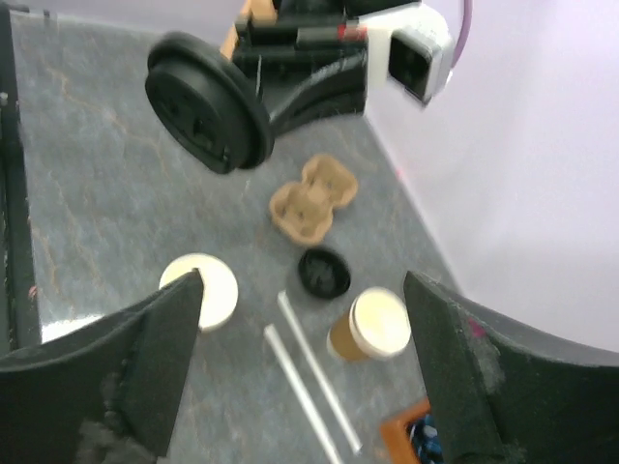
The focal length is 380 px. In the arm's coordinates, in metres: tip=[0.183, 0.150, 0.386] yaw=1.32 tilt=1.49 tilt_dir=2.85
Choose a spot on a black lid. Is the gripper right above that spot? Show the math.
Black lid: at (208, 101)
Spot straight below the gripper: (159, 424)
Offset right in the picture ≈ -0.050 m, ignoring height (the point only appears right of the landing spot because of the viewpoint)
Offset up in the picture ≈ 0.094 m
Picture right, in the arm's axes = (cos(yaw), sin(yaw)) = (cos(1.32), sin(1.32)) = (0.248, 0.969)
Picture up, in the arm's axes = (-sin(yaw), cos(yaw)) = (-0.969, 0.248)
Move = offset right × picture right + offset up × picture up = -0.050 × (0.248, 0.969) + 0.094 × (-0.969, 0.248) = (-0.103, -0.025) m
Goal = tip + move = (0.183, 0.150) + (-0.103, -0.025) = (0.080, 0.125) m
Length of the move = √((-0.103)² + (-0.025)²) = 0.106 m
Lined up (within 0.02 m)? 0.106 ≥ 0.02, so no
